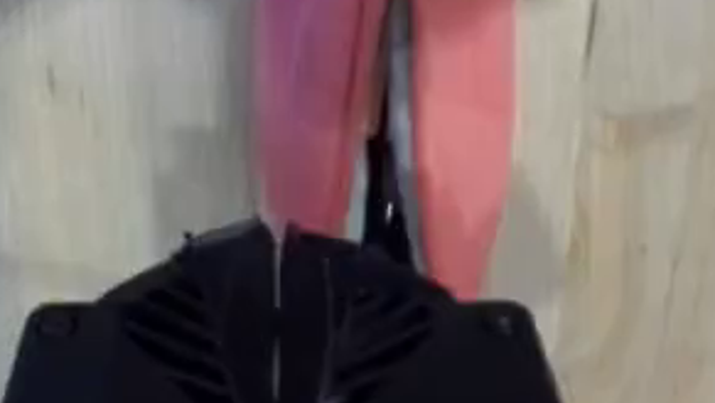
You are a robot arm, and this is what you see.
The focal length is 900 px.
Tell me the distance from the viewpoint to the fabric @ column 318, row 87. Reply in plain English.

The fabric @ column 318, row 87 lies at roughly 27.1 cm from the camera.

Give the depth of pixel column 111, row 224 relative to the camera. Reply in plain English.

Along the camera's viewing axis, pixel column 111, row 224 is 36.3 cm out.

Let me know whether pixel column 593, row 38 is farther from the camera than 27 cm. Return a boolean.

True

